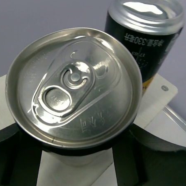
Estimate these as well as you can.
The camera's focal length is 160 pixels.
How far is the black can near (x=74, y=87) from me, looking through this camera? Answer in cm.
approx. 10.1 centimeters
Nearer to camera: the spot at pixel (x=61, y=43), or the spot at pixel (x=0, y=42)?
the spot at pixel (x=61, y=43)
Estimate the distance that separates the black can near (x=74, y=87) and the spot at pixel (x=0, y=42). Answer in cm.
approx. 29.8 centimeters
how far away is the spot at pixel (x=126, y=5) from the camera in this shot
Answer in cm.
approx. 11.4 centimeters
